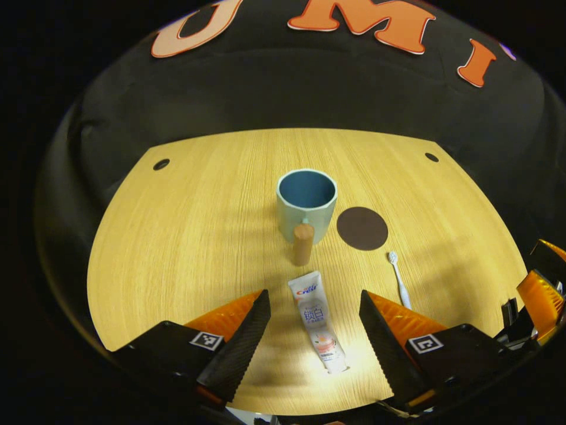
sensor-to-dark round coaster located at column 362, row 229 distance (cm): 28.2
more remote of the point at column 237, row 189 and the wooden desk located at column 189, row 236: point at column 237, row 189
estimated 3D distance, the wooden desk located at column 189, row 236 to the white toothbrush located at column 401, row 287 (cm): 34.4
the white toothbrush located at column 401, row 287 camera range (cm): 21.2
